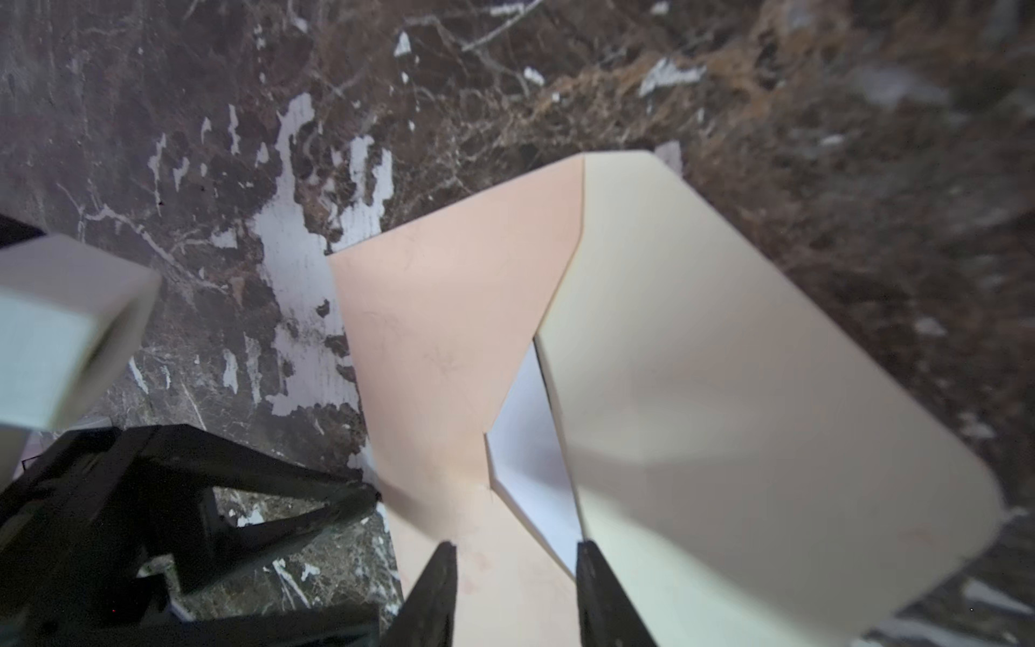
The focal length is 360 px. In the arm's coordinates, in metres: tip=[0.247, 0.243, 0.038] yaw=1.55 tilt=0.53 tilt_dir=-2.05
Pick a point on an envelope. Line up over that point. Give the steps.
Envelope: pixel (778, 500)
Spot straight below the gripper: (549, 472)
Error right in the image ≈ 0.060 m
Error up in the image ≈ 0.010 m (measured parallel to the ground, though from here the point appears below the landing spot)
Image right, in the arm's axes = (cos(yaw), sin(yaw)) = (cos(1.55), sin(1.55)) = (0.021, 1.000)
Image up, in the arm's axes = (-sin(yaw), cos(yaw)) = (-1.000, 0.021)
Move = error right × image right + error up × image up = 0.060 × (0.021, 1.000) + 0.010 × (-1.000, 0.021) = (-0.009, 0.060) m
Goal = tip + move = (0.247, 0.243) + (-0.009, 0.060) = (0.238, 0.303) m
Length of the move = √((-0.009)² + 0.060²) = 0.061 m
Lined up to begin with (within 0.02 m)? 0.061 ≥ 0.02, so no
